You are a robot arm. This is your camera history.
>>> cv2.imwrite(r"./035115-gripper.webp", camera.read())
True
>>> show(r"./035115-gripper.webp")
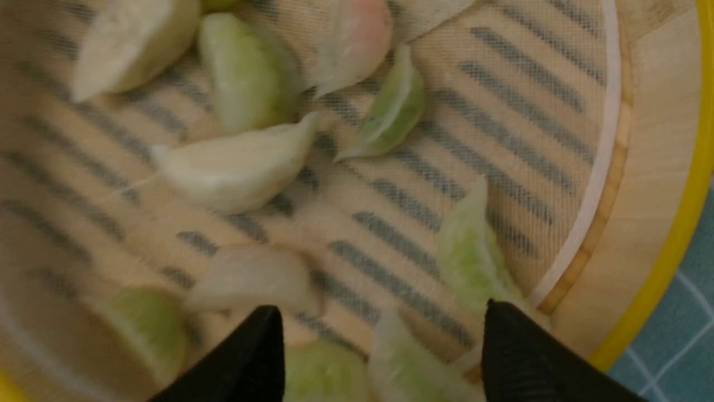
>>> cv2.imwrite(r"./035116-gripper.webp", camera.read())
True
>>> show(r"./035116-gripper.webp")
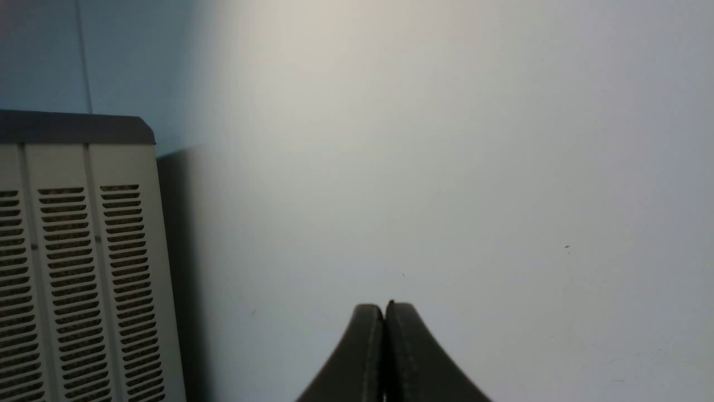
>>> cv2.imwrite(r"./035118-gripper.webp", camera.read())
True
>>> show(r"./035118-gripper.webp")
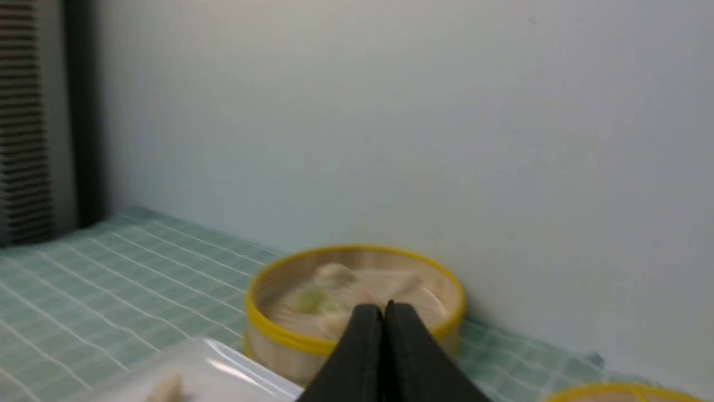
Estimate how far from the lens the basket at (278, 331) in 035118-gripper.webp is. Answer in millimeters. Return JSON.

{"value_mm": 544}

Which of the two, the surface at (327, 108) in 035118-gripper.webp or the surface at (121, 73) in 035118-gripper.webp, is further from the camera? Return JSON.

{"value": "surface at (121, 73) in 035118-gripper.webp"}

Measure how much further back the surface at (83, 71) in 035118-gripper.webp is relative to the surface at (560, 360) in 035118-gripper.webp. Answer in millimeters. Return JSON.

{"value_mm": 517}

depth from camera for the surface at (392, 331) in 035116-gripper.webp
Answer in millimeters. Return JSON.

{"value_mm": 99}

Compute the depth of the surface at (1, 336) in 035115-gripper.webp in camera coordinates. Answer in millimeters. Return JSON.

{"value_mm": 152}

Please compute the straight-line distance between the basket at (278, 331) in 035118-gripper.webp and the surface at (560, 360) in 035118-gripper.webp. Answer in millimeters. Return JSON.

{"value_mm": 347}

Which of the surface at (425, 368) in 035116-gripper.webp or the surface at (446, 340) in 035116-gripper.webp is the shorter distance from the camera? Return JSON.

{"value": "surface at (425, 368) in 035116-gripper.webp"}

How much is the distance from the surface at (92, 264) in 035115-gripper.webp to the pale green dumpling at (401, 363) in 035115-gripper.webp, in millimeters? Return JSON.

{"value_mm": 119}

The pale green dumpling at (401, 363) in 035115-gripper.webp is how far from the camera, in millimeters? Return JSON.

{"value_mm": 182}

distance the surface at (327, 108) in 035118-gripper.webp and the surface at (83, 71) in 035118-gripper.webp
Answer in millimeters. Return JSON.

{"value_mm": 715}

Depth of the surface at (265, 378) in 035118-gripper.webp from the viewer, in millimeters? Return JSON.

{"value_mm": 547}

